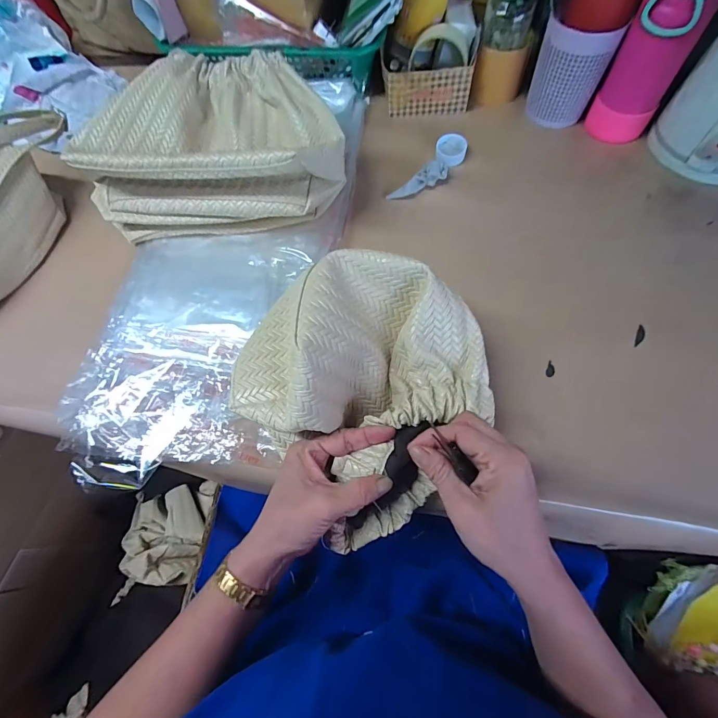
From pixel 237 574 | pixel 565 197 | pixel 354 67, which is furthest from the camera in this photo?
pixel 354 67

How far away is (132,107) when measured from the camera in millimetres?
451

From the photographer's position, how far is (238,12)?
1.707ft

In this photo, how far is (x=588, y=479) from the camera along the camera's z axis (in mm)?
365

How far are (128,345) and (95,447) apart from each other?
0.120 metres

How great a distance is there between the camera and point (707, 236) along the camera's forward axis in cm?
45.6

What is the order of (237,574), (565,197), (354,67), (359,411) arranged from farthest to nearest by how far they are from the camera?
(354,67), (565,197), (359,411), (237,574)

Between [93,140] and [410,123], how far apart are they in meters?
0.436

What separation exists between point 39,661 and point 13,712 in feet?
0.251

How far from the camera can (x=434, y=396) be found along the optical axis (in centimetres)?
32.5

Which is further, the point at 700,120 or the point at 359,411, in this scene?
the point at 700,120

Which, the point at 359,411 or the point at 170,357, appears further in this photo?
the point at 170,357

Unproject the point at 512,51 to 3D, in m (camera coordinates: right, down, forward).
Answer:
(0.218, -0.437, 0.533)

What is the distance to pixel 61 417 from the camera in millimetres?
400

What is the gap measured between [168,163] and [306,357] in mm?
289

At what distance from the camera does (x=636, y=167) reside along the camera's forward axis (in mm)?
520

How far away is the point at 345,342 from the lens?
302 mm

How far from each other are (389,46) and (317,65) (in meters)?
0.127

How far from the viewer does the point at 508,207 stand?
50.1 cm

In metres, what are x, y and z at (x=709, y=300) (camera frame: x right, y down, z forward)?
(0.391, -0.065, 0.417)

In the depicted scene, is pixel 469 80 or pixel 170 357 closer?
pixel 170 357

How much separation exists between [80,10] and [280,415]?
771mm

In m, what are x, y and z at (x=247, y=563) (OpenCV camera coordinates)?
(-0.085, 0.156, 0.287)
